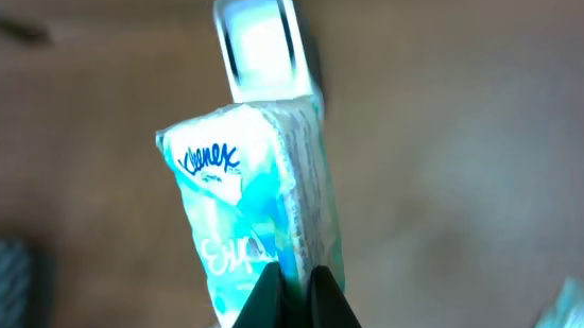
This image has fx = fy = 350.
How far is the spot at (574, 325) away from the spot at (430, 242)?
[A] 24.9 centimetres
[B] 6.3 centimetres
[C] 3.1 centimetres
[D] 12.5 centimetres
D
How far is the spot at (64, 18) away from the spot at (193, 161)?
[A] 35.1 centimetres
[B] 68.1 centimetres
B
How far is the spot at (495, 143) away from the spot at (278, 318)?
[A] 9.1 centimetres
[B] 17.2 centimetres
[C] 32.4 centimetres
C
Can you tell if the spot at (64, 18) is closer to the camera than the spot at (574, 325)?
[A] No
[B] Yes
A
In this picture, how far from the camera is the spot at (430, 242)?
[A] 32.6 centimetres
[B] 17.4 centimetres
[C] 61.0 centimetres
A
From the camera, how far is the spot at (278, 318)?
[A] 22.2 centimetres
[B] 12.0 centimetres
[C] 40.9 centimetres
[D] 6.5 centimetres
D
